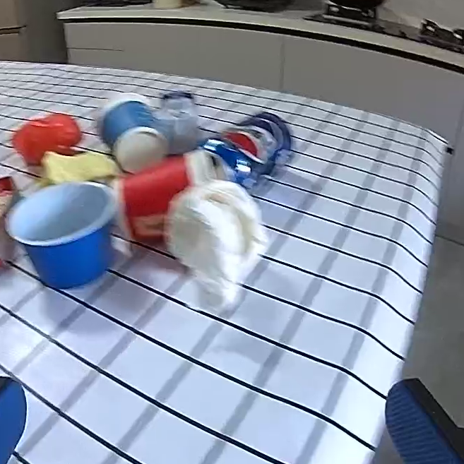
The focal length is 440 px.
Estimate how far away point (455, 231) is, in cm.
162.2
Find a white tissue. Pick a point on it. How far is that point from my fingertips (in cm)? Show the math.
Where the fingertips would meet: at (207, 375), depth ~ 12.9 cm
White tissue: at (213, 226), depth ~ 26.6 cm
Forward = object depth - fingertip depth = 26.6 - 12.9 = 13.7 cm
Right of the fingertips ~ 0.5 cm
Down from the fingertips ~ -5.5 cm
Straight-line distance = sqrt(forward**2 + right**2 + down**2) = sqrt(13.7**2 + 0.5**2 + (-5.5)**2) = 14.8 cm
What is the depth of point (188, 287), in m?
0.32
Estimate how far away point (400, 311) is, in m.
0.30
